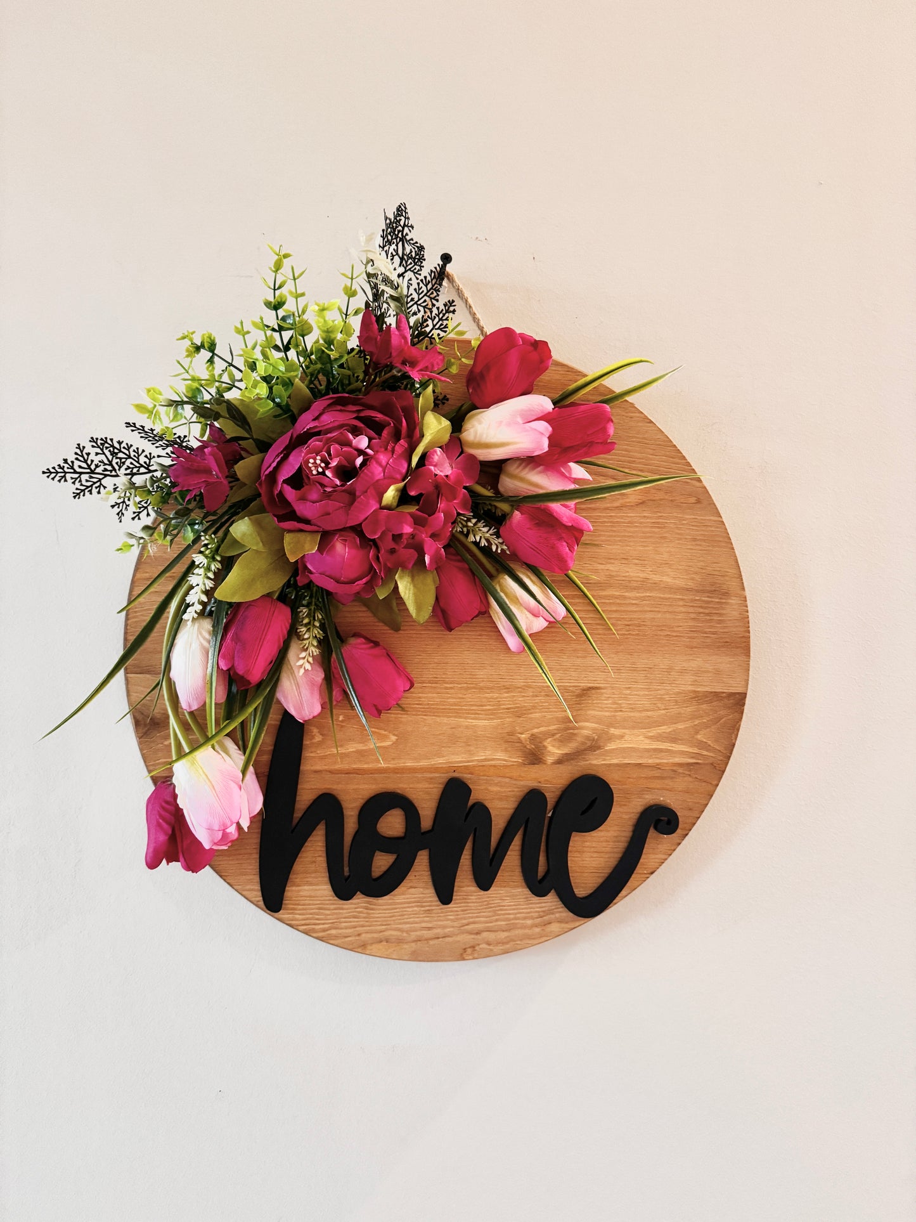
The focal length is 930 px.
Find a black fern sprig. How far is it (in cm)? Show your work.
Position in the image: (409, 280)
Edge pixels: (386, 213), (428, 338)
Span in pixels = √((428 - 386)² + (338 - 213)²) = 132 px
Physical span ≈ 7.2 cm
Distance = focal length · physical span / span in pixels = 930 · 7.2 / 132 = 50.7 cm
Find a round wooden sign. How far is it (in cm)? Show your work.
Position in the image: (527, 723)
Edge pixels: (263, 909), (736, 562)
Span in pixels = √((736 - 263)² + (909 - 562)²) = 587 px
Physical span ≈ 35.5 cm
Distance = focal length · physical span / span in pixels = 930 · 35.5 / 587 = 56.2 cm
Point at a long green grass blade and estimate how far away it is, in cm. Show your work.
Position in the image: (595, 490)
Edge pixels: (504, 500), (698, 475)
Span in pixels = √((698 - 504)² + (500 - 475)²) = 196 px
Physical span ≈ 10.2 cm
Distance = focal length · physical span / span in pixels = 930 · 10.2 / 196 = 48.4 cm
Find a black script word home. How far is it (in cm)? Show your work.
Position in the image: (442, 837)
Edge pixels: (263, 826), (669, 834)
Span in pixels = √((669 - 263)² + (834 - 826)²) = 406 px
Physical span ≈ 24.3 cm
Distance = focal length · physical span / span in pixels = 930 · 24.3 / 406 = 55.7 cm
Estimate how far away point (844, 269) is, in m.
0.616
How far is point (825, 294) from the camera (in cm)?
61.7
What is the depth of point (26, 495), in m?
0.624
